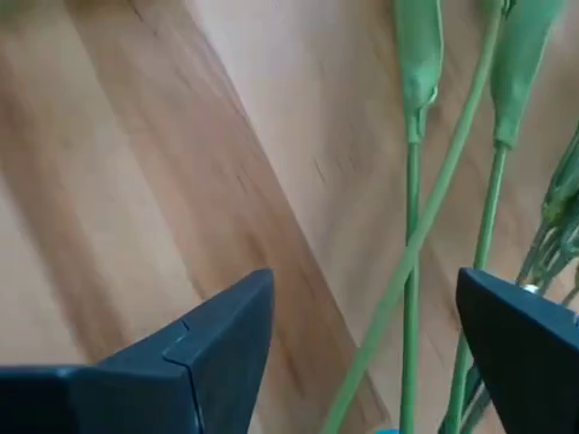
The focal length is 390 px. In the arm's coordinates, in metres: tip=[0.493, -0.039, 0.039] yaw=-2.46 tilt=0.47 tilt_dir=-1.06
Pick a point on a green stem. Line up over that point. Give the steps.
Green stem: at (384, 309)
Where the gripper would land: (351, 277)
Gap right in the picture: about 0.013 m
Gap up in the picture: about -0.012 m
Picture right, in the arm's axes = (cos(yaw), sin(yaw)) = (cos(-2.46), sin(-2.46)) = (-0.777, -0.630)
Picture up, in the arm's axes = (-sin(yaw), cos(yaw)) = (0.630, -0.777)
Move = gap right * picture right + gap up * picture up = 0.013 * (-0.777, -0.630) + (-0.012) * (0.630, -0.777) = (-0.018, 0.001) m
Target = tip + move = (0.493, -0.039) + (-0.018, 0.001) = (0.475, -0.038) m
Distance to move = sqrt((-0.018)^2 + 0.001^2) = 0.018 m
Already lined up (within 0.02 m)? 0.018 < 0.02, so yes
